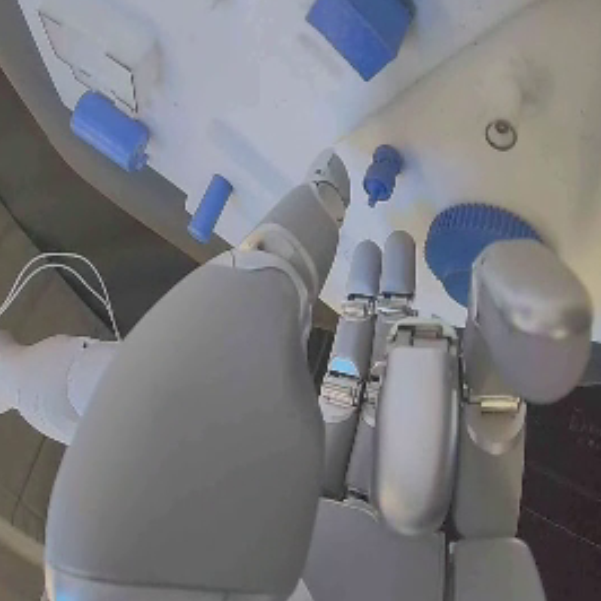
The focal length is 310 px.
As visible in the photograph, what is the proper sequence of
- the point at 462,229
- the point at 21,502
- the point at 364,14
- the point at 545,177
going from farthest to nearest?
the point at 21,502 > the point at 462,229 > the point at 545,177 > the point at 364,14

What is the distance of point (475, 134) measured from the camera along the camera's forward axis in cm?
9.5

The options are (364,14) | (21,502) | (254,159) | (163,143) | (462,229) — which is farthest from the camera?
(21,502)

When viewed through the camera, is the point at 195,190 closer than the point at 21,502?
Yes

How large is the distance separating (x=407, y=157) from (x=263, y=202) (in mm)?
105

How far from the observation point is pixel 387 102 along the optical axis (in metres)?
0.099

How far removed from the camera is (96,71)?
0.445 feet

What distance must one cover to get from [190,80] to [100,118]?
0.108 metres

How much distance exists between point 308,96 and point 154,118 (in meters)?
0.141

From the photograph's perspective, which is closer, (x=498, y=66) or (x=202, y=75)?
(x=498, y=66)

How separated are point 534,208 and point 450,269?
49mm

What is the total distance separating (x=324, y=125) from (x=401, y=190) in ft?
0.153

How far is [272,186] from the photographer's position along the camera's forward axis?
185 mm

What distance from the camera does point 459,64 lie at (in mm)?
77

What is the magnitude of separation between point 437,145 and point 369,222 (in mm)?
75

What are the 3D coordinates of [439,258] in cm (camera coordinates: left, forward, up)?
(-7.1, 14.8, 1.8)

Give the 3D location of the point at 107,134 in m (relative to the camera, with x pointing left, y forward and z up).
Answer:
(0.147, 0.196, 0.105)

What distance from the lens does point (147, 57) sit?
127 millimetres

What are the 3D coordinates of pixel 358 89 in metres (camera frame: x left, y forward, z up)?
(-0.021, 0.099, 0.060)

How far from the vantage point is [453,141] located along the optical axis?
0.104 metres

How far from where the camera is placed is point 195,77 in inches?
5.51

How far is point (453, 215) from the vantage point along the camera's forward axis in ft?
0.434

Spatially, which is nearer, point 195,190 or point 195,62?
point 195,62
